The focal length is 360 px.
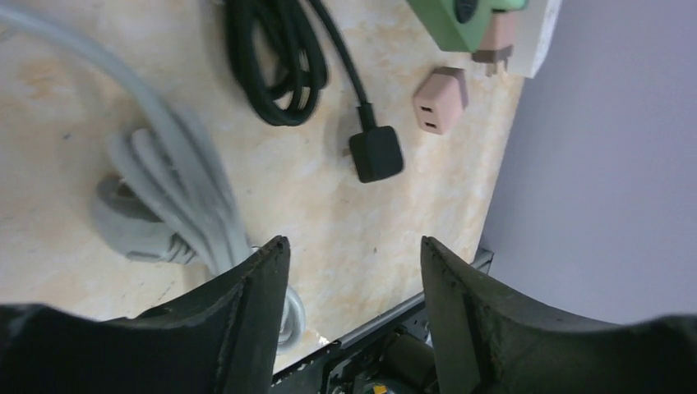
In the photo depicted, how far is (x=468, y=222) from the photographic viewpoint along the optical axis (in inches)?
19.74

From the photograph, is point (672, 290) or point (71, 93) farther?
point (672, 290)

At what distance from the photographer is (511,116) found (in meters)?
0.494

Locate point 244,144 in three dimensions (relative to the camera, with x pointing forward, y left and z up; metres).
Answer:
(0.198, 0.061, 0.029)

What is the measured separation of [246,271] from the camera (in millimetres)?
100

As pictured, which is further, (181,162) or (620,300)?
(620,300)

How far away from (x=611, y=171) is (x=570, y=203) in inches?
2.76

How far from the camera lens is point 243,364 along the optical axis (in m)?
0.083

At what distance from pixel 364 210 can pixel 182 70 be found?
0.179 m

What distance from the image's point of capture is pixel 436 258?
0.387 feet

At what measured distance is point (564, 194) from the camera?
54.9cm

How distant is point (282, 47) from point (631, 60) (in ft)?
1.714

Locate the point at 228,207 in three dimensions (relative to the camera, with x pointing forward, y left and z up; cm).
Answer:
(16.8, 5.9, -0.5)

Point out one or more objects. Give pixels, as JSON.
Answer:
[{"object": "grey cable", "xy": [169, 185]}]

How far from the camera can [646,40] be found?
0.465m

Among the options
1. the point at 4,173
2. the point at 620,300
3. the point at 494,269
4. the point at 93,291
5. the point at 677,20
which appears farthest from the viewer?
the point at 494,269

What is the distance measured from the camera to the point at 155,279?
7.19 inches

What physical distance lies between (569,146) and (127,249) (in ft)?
1.905
